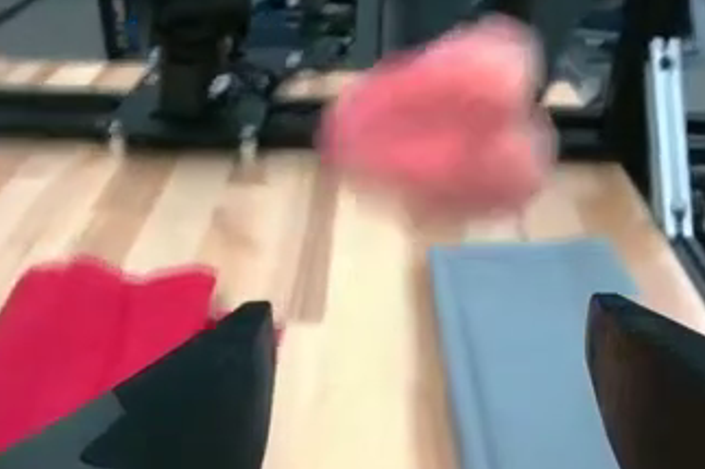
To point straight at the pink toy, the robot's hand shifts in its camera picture up.
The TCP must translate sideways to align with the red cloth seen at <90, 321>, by six inches left.
